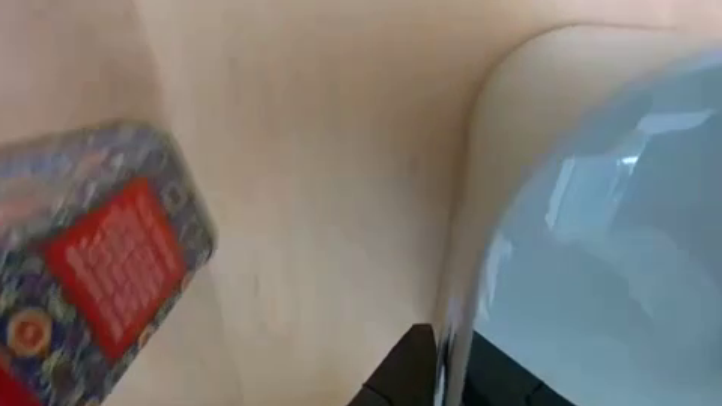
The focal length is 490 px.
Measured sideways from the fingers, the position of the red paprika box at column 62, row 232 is 2.9 inches to the left.
